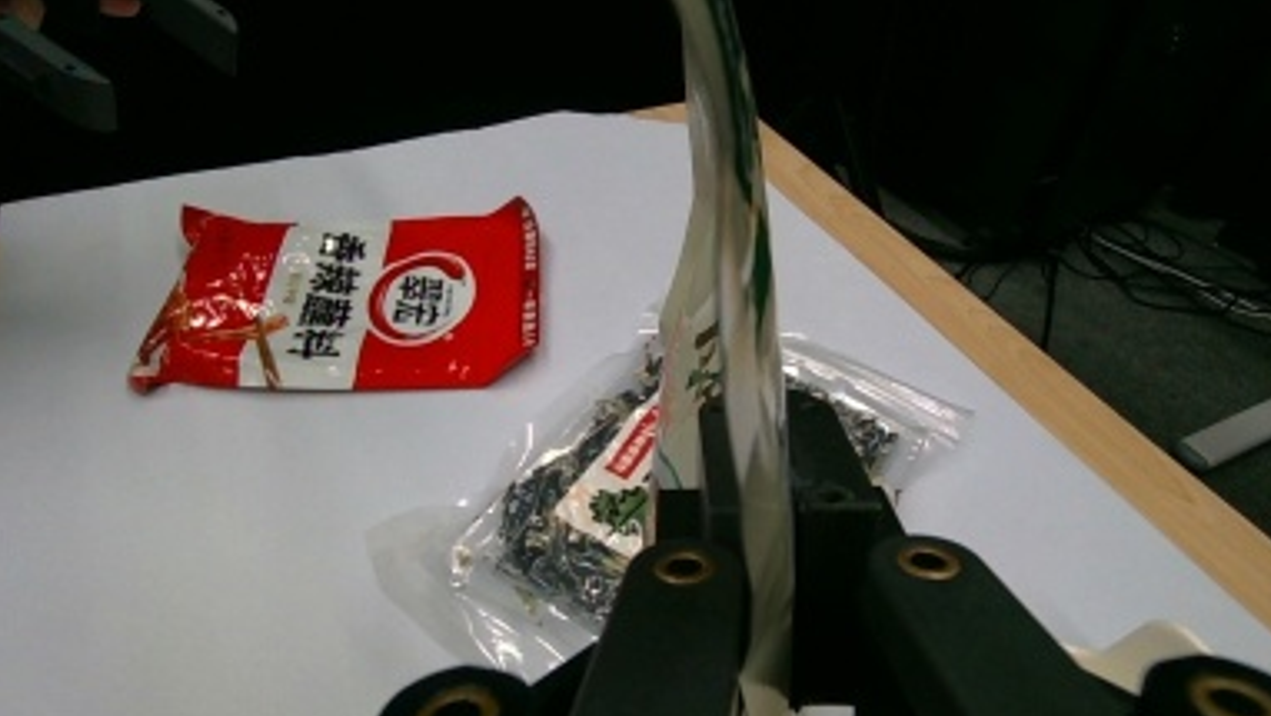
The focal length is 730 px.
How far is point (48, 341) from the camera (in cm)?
39.8
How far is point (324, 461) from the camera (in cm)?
36.0
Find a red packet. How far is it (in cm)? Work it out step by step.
Location: (390, 304)
Edge pixels: (167, 296), (536, 292)
Apparent size = √((536 − 167)² + (296 − 292)²) = 369 px
Physical size ≈ 20.2 cm
Depth = focal length × physical size / apparent size = 730 × 20.2 / 369 = 40.0 cm
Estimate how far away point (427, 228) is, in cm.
48.7
